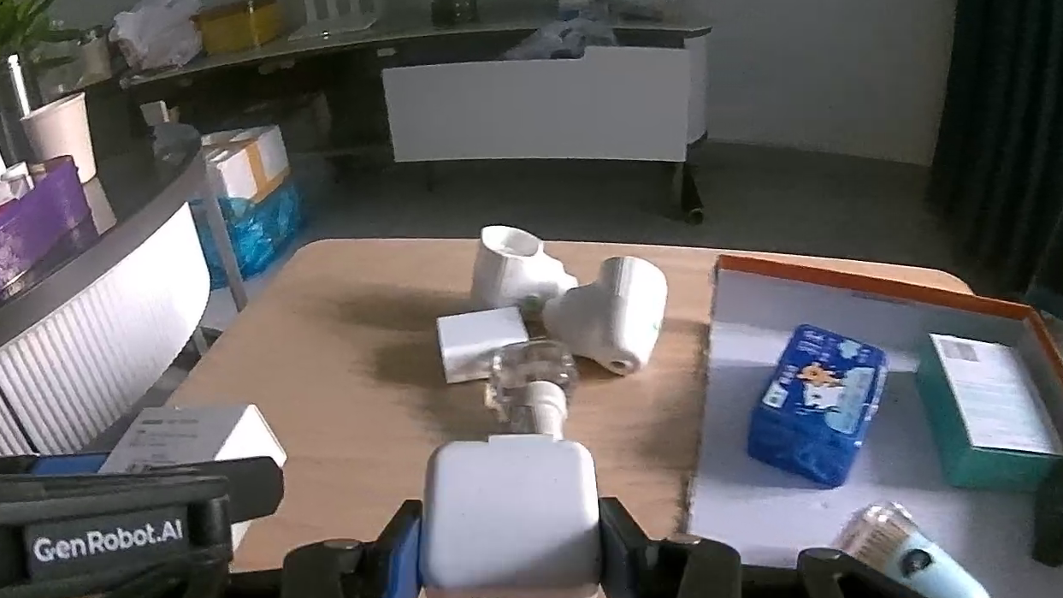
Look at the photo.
Side to side, the width of the white mug located at (513, 269) is about 6.1 cm.
The teal box located at (989, 420) sits 26.2 cm from the camera.
As for the white plug-in charger located at (509, 524) and the white mug located at (513, 269), the farther away is the white mug.
